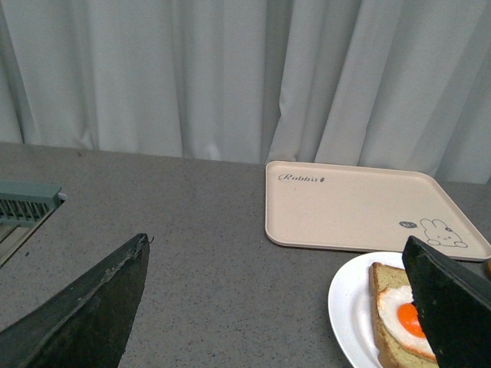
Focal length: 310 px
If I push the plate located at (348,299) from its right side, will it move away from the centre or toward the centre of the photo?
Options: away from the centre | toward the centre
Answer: toward the centre
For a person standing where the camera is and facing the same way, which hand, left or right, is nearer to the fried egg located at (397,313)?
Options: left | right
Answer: right
